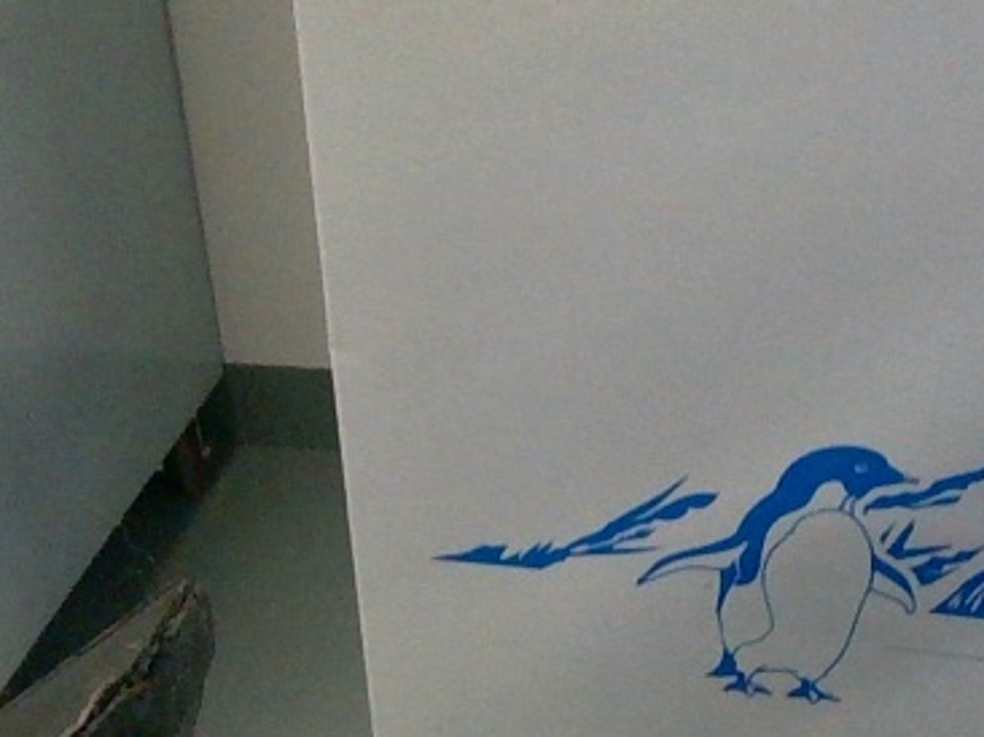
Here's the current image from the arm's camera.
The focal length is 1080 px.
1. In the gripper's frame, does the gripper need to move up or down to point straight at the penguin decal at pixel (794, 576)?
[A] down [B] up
A
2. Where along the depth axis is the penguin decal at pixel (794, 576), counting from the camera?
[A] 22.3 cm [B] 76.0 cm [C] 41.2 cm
C
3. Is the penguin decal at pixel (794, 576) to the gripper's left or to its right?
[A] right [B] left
A
